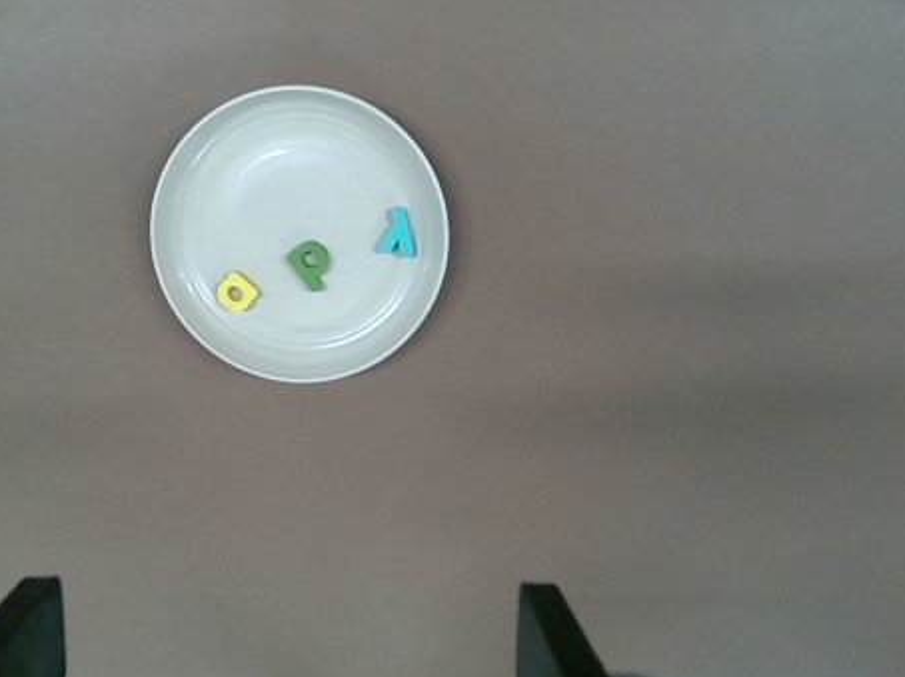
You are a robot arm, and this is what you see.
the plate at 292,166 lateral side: left
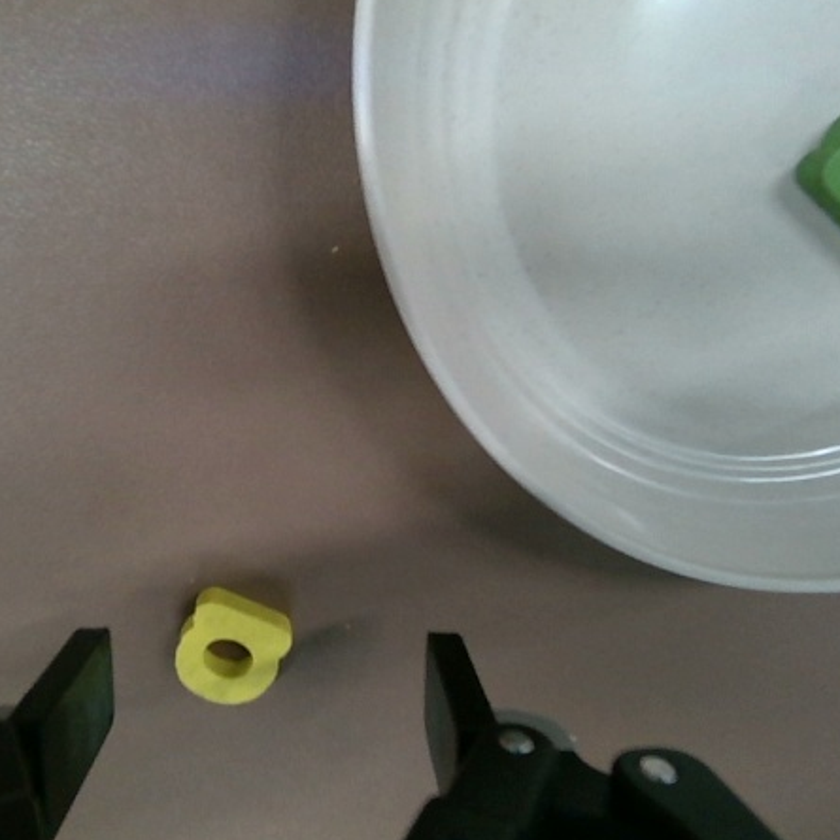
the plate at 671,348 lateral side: right
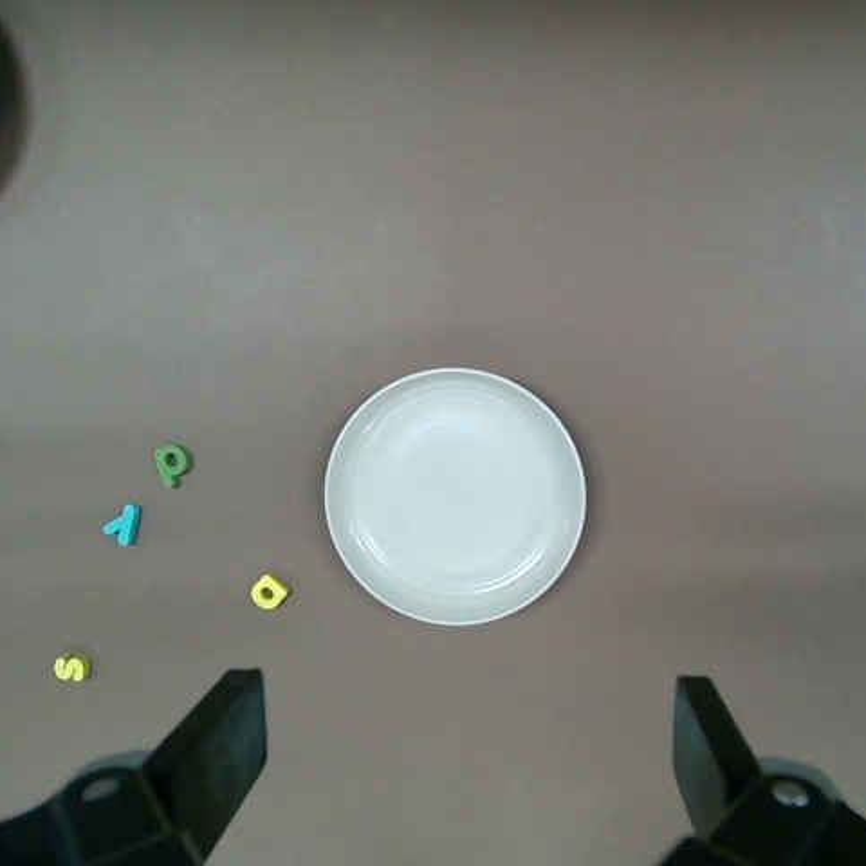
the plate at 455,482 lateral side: left
